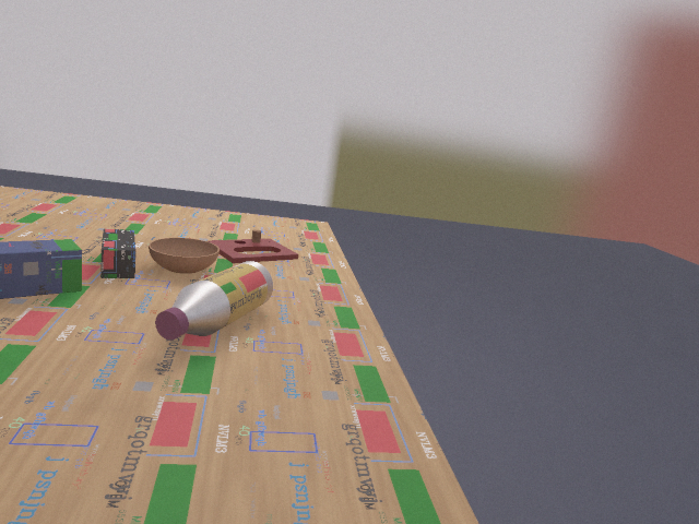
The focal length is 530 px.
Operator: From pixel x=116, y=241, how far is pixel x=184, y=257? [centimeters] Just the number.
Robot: 9.3
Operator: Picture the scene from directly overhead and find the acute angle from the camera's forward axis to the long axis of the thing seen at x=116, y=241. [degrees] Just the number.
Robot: 25
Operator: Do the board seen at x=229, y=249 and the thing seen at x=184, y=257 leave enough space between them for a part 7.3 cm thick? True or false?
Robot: false
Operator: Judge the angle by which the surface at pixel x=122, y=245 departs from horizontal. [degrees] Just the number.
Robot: 1
